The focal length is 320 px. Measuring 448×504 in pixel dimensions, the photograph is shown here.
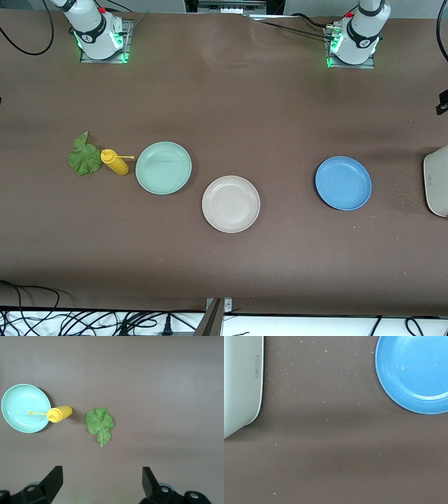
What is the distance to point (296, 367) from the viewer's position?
58.6cm

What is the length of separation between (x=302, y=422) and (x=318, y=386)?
76 millimetres

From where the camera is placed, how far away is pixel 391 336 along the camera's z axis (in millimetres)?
541

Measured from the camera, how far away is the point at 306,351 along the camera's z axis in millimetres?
576

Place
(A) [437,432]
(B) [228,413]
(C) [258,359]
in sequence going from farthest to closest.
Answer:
1. (A) [437,432]
2. (C) [258,359]
3. (B) [228,413]

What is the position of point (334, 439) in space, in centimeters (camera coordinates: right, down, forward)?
(-0.1, 3.5, 61.4)

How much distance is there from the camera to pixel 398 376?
22.12 inches

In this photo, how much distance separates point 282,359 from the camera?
584 mm

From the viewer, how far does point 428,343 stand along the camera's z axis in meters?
0.54

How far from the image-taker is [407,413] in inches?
23.06

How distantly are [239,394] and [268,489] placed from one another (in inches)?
9.34

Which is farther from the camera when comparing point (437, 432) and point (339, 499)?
point (339, 499)

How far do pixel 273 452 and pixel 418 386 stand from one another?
0.985 ft

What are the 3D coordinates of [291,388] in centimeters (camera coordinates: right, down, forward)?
(-7.9, -5.9, 59.7)

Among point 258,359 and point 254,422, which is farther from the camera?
point 254,422

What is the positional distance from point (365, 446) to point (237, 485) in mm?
260

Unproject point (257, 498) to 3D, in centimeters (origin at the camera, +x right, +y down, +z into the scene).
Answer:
(-15.1, 15.2, 66.2)

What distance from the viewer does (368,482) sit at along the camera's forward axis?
630 millimetres

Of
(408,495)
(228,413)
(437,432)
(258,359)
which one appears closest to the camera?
(228,413)

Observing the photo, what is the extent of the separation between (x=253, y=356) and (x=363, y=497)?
33.6 centimetres

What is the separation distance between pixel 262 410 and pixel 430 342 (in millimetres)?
331

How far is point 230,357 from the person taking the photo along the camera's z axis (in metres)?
0.45
